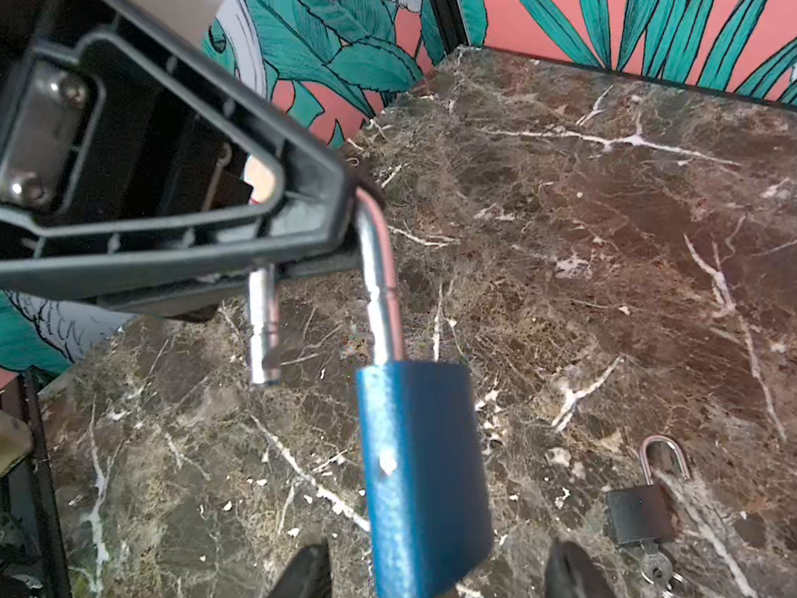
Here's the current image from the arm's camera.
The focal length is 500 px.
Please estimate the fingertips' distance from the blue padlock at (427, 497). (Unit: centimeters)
2.4 cm

